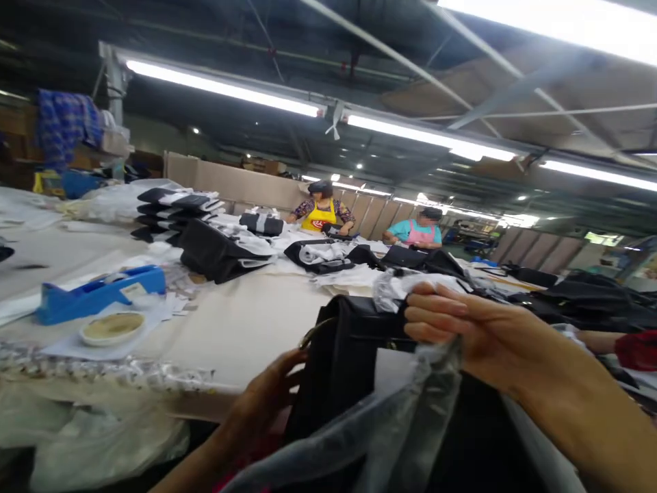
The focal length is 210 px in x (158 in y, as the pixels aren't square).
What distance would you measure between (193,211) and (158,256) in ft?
1.199

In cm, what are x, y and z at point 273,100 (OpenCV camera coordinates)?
(-31.7, -111.2, 120.4)

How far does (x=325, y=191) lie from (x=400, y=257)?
3.297 ft

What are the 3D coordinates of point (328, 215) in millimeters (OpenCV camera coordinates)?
(0, -352, 1840)

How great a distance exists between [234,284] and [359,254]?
67.5 cm

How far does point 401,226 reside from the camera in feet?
7.648

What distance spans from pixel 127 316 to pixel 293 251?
622 millimetres

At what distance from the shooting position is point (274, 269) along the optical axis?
0.896 meters

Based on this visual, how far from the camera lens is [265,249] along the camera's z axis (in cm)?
81.2

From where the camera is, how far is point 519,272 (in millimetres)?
2113

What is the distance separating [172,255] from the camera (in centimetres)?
83.0

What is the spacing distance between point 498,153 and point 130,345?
2.117 metres

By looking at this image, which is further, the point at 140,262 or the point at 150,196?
the point at 150,196

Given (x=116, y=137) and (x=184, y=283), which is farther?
(x=116, y=137)

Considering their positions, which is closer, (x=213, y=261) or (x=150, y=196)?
(x=213, y=261)

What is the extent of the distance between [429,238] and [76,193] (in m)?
3.166

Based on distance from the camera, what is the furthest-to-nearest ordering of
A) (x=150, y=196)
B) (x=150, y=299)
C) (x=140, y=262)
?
(x=150, y=196)
(x=140, y=262)
(x=150, y=299)

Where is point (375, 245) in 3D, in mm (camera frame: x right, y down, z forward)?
(387, -9, 1780)

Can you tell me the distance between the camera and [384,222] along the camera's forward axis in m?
3.509

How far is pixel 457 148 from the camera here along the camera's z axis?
144.6 cm

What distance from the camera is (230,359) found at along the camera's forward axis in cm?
43.5

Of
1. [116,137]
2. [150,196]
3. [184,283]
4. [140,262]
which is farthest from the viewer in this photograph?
[116,137]

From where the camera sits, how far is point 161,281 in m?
0.584
